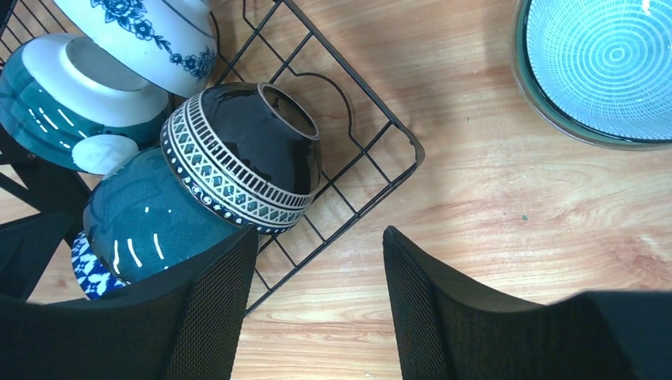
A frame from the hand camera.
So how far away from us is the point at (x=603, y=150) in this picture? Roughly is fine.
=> About 22 cm
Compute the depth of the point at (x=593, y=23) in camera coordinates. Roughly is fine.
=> About 19 cm
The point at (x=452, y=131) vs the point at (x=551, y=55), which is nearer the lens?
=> The point at (x=551, y=55)
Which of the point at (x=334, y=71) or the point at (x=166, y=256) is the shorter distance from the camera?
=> The point at (x=166, y=256)
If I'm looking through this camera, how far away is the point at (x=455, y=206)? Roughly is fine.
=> About 26 cm
